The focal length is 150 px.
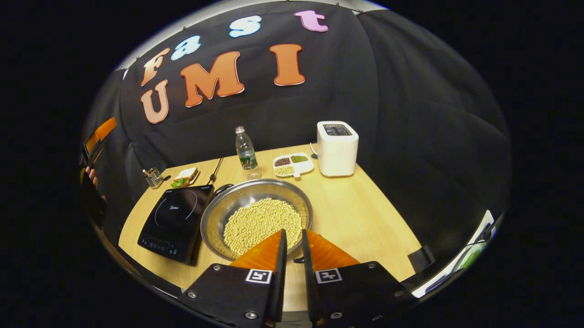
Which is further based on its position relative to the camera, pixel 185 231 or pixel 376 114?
pixel 376 114

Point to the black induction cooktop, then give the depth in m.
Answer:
(175,220), 0.305 m

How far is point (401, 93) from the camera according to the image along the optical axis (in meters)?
0.514

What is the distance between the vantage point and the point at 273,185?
38.6 cm

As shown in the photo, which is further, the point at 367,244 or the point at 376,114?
the point at 376,114

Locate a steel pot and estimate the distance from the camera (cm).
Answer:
(258, 218), 33.5 cm

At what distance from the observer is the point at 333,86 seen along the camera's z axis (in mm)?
679

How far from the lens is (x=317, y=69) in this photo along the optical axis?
613 mm

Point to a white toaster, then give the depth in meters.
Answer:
(337, 148), 0.436 meters

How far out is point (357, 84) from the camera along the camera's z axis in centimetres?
65.3

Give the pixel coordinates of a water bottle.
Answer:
(245, 148)

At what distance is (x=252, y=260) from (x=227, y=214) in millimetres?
302

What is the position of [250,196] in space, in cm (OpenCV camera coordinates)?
(-12.0, 9.0, 38.8)

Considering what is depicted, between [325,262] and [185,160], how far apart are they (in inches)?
43.30

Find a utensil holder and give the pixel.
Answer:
(154, 177)

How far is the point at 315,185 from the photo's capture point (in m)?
0.475

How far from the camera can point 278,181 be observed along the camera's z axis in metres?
0.387

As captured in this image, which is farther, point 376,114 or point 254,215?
point 376,114

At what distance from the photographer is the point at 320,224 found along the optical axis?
0.330m

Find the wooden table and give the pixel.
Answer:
(365, 213)

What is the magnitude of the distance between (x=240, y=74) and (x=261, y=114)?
11.42 inches

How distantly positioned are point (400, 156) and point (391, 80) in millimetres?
490

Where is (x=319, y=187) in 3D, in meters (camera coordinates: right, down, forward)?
(0.084, 0.072, 0.468)
